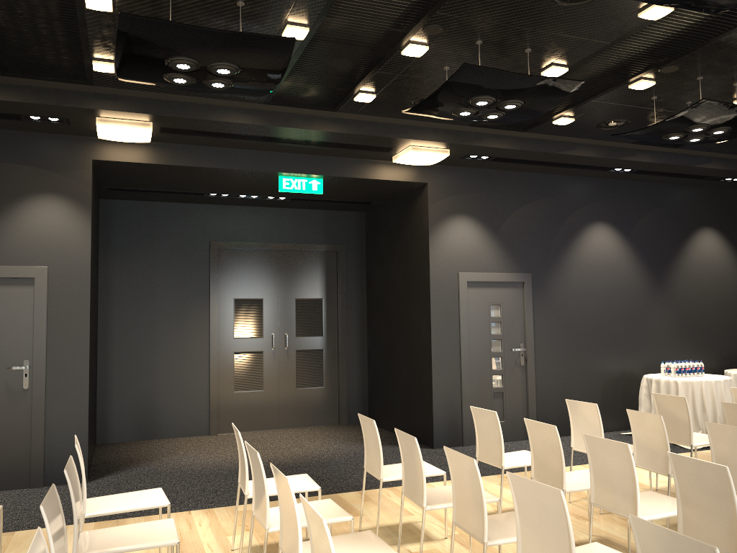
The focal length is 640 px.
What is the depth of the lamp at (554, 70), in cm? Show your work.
Edge pixels: (542, 71), (567, 72)
Real span ≈ 21.1 cm
Span in pixels = √((567 − 542)² + (72 − 71)²) = 25 px
Depth = focal length × real span ÷ span in pixels = 640 × 21.1 ÷ 25 = 540.2 cm
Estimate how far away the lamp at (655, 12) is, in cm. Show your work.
Edge pixels: (637, 16), (674, 8)
Real span ≈ 25.4 cm
Span in pixels = √((674 − 637)² + (16 − 8)²) = 38 px
Depth = focal length × real span ÷ span in pixels = 640 × 25.4 ÷ 38 = 427.8 cm
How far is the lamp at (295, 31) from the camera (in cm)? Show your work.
Edge pixels: (283, 29), (307, 34)
Real span ≈ 17.7 cm
Span in pixels = √((307 − 283)² + (34 − 29)²) = 25 px
Depth = focal length × real span ÷ span in pixels = 640 × 17.7 ÷ 25 = 453.1 cm
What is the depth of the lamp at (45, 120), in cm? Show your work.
Edge pixels: (21, 117), (69, 121)
Real span ≈ 45.4 cm
Span in pixels = √((69 − 21)² + (121 − 117)²) = 48 px
Depth = focal length × real span ÷ span in pixels = 640 × 45.4 ÷ 48 = 605.3 cm
